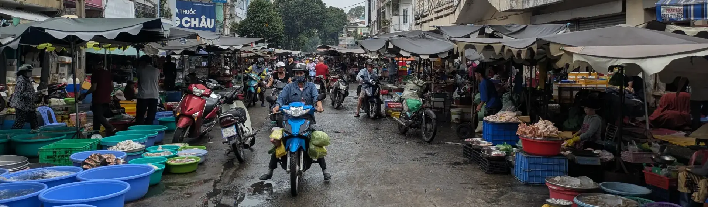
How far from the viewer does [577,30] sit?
14.9 metres

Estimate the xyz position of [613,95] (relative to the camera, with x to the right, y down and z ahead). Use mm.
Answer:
(4919, -154, 9516)

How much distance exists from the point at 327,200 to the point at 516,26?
6537mm

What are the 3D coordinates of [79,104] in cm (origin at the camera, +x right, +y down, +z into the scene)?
(-762, 4, 1395)

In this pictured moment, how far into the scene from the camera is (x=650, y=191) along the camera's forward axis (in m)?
5.34

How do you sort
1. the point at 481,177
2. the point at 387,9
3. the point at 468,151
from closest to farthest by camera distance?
the point at 481,177, the point at 468,151, the point at 387,9

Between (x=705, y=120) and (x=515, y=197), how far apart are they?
5670 mm

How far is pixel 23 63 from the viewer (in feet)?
45.5

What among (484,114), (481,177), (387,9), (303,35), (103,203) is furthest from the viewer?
(303,35)

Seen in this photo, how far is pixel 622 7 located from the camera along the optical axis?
12281mm

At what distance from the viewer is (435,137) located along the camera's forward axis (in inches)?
419

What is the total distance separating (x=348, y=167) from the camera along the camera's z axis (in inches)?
302

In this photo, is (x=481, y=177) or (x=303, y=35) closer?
(x=481, y=177)

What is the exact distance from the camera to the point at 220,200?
5824 mm

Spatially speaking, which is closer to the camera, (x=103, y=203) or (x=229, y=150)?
(x=103, y=203)

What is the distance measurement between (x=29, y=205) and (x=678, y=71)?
7799 millimetres

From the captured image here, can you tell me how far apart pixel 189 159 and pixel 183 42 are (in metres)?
5.48

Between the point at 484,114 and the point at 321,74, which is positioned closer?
the point at 484,114

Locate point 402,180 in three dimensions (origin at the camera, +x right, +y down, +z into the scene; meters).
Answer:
(0.66, 1.05, 6.80)

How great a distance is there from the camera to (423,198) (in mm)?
5957

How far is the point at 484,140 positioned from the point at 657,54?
433 centimetres

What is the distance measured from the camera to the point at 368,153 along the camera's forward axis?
29.0 feet

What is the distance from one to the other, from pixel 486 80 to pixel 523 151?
362 cm
